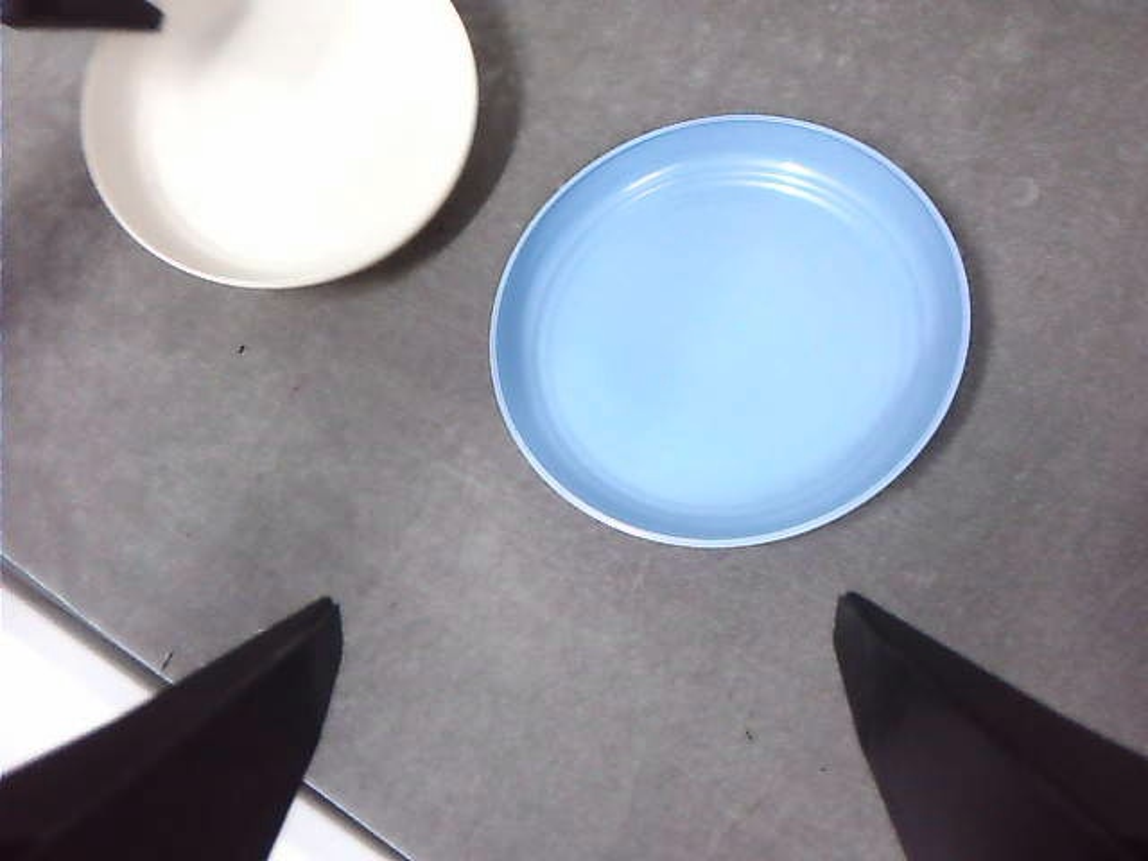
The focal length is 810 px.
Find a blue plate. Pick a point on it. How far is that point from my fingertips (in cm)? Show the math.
Where the fingertips would meet: at (594, 622), depth: about 12.3 cm
Blue plate: at (730, 327), depth: about 36.1 cm
Ahead = object depth - fingertip depth = 36.1 - 12.3 = 23.8 cm
Right of the fingertips: about 6.3 cm
Down from the fingertips: about -7.5 cm
Distance = sqrt(ahead^2 + right^2 + down^2) = sqrt(23.8^2 + 6.3^2 + (-7.5)^2) = 25.7 cm
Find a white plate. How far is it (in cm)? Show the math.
Location: (280, 126)
Edges: (83, 143), (469, 143)
Span in the image = 469 - 83 = 386 px
Real span: about 20.7 cm
Distance = focal length * real span / span in the image = 810 * 20.7 / 386 = 43.4 cm
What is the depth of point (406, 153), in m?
0.432
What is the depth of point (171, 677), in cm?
37.5
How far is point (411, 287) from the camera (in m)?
0.414
